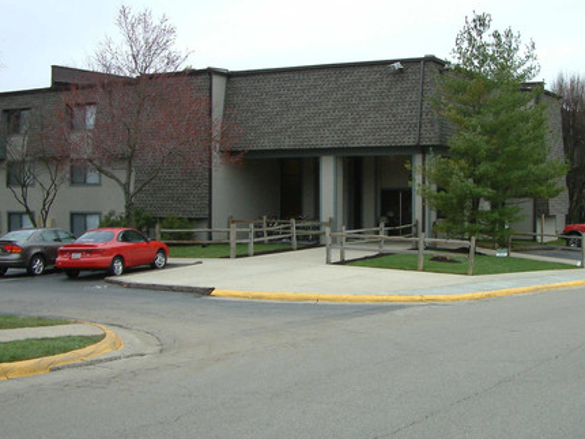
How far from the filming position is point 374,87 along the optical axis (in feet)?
94.4

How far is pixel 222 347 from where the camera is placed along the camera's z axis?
10.8 m

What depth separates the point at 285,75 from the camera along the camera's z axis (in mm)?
30311

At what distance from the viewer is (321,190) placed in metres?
29.5

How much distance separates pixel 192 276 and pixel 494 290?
8128mm

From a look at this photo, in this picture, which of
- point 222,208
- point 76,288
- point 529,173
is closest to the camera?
point 76,288

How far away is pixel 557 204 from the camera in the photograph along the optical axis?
39.2 metres

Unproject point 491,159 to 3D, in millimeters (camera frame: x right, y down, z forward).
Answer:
(6919, -2077, 25597)

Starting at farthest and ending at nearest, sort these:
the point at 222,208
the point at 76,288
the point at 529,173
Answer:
1. the point at 222,208
2. the point at 529,173
3. the point at 76,288

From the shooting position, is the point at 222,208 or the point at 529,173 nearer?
the point at 529,173

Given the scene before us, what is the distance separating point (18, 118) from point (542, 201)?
2607 centimetres

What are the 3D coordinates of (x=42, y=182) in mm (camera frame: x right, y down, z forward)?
(-11423, -1674, 34722)

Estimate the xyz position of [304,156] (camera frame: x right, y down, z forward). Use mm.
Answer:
(481, -2544, 30372)

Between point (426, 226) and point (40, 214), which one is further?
point (40, 214)

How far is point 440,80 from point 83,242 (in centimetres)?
1375

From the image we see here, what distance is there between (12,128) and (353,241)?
56.7ft

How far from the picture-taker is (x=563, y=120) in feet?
149

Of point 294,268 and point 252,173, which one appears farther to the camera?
point 252,173

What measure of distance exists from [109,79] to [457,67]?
12.3 m

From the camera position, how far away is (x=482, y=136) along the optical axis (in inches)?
977

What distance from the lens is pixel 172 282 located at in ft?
63.8

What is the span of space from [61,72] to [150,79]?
1161 cm

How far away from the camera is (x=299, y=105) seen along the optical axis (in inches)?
1178
